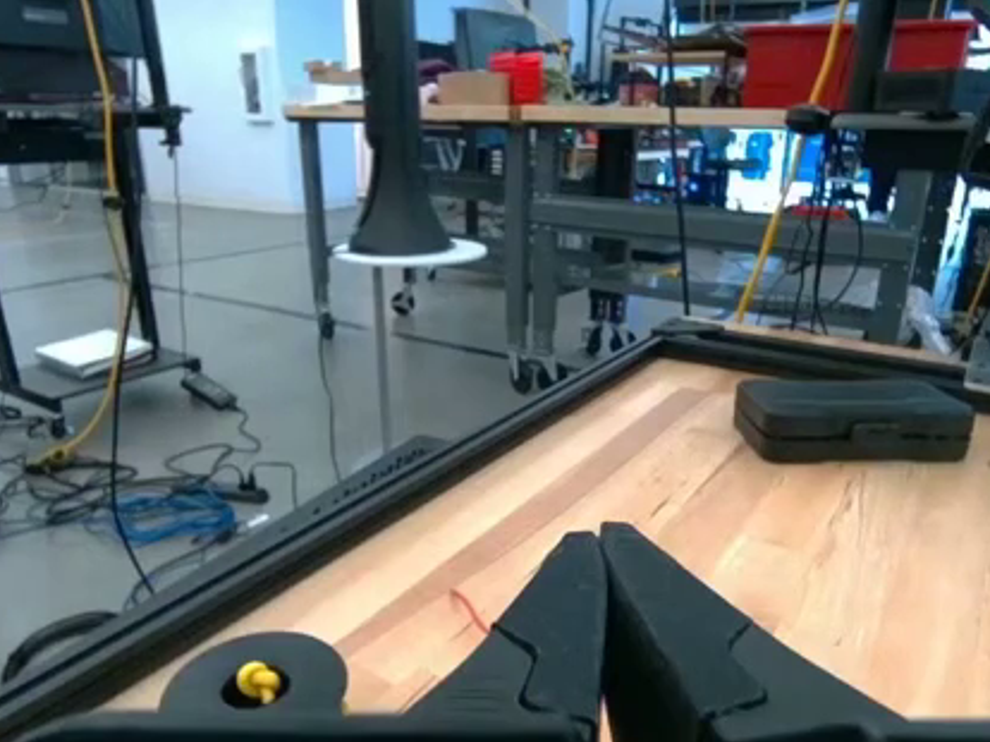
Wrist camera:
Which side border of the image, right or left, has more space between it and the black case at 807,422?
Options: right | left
left
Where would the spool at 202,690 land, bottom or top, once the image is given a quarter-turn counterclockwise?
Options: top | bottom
bottom
